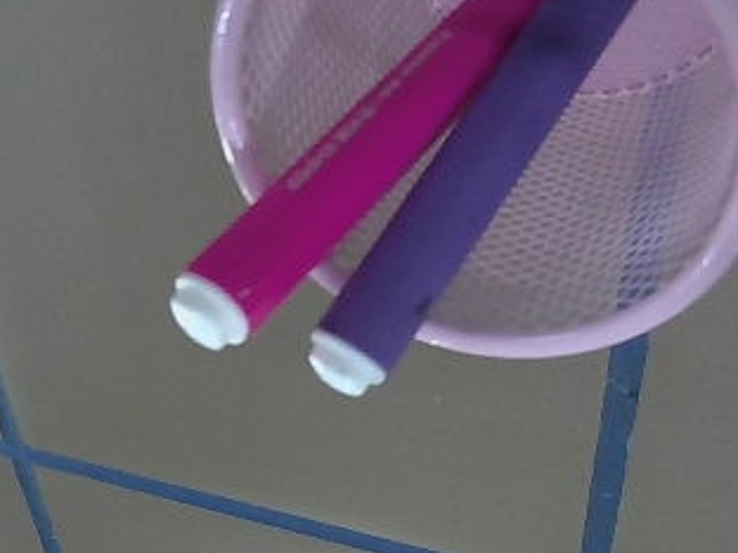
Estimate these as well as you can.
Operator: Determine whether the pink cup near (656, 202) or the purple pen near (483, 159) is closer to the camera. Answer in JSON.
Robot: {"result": "purple pen"}
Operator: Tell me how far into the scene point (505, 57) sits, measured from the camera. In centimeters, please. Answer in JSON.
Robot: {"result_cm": 17.5}
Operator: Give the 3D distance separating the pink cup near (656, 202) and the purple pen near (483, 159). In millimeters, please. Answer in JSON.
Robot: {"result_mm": 62}
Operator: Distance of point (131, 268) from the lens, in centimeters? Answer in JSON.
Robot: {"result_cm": 36.5}
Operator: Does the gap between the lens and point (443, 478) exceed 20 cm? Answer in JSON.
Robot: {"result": true}
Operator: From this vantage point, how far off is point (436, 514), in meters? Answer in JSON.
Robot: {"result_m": 0.388}
